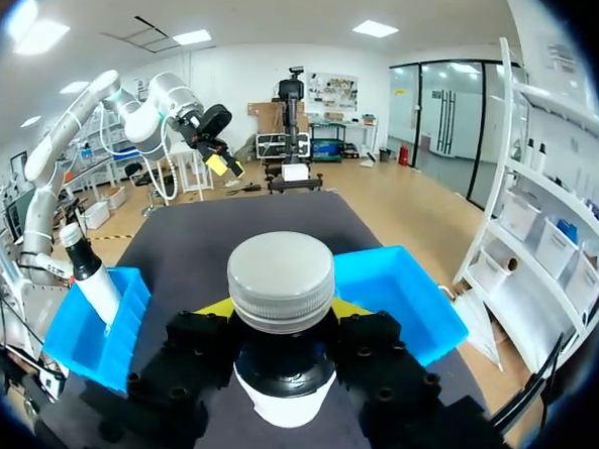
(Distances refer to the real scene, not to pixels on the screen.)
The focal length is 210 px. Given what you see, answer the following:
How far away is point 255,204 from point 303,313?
63.3cm

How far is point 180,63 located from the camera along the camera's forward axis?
2.801 metres

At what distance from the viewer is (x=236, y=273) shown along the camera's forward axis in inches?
3.31

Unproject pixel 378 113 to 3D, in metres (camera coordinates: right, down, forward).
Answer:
(1.851, -2.573, 4.252)

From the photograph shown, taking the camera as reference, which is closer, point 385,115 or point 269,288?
point 269,288

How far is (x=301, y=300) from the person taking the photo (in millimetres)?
78

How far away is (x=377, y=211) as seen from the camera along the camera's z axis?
2323 mm

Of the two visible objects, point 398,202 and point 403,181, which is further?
point 403,181

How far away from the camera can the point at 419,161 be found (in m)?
3.736

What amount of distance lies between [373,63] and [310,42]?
149.7 cm

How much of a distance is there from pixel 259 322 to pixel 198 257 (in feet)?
1.410

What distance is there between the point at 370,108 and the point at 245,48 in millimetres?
2985

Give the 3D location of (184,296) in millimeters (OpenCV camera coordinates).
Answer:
(-220, 139, 352)

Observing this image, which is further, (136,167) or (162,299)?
(136,167)

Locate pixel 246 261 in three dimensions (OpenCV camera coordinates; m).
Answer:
(-0.023, 0.016, 0.089)

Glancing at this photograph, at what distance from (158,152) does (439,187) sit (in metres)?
3.842

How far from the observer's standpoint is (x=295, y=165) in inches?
100.36

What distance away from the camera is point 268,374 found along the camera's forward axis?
3.38 inches

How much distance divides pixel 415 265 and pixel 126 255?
668 mm

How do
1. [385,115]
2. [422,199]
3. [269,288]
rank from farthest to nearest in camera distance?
1. [385,115]
2. [422,199]
3. [269,288]

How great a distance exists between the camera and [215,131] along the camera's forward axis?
0.425 meters

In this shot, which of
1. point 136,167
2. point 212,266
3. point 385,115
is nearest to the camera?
point 212,266

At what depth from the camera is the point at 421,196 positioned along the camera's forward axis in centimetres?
270.5
